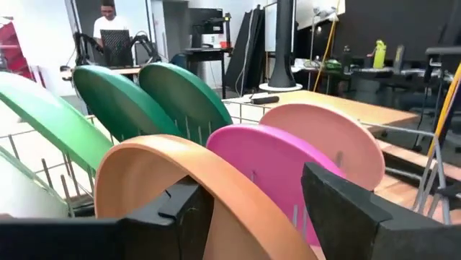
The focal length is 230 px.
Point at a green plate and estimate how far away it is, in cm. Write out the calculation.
Pixel: (50, 115)
Edges: (39, 132), (64, 101)
Size in the image = √((64 − 39)² + (132 − 101)²) = 40 px
Physical size ≈ 4.4 cm
Distance = focal length × physical size / size in the image = 230 × 4.4 / 40 = 25.3 cm
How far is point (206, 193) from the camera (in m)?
0.09
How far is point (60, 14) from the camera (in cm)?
441.0
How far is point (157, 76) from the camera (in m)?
0.44
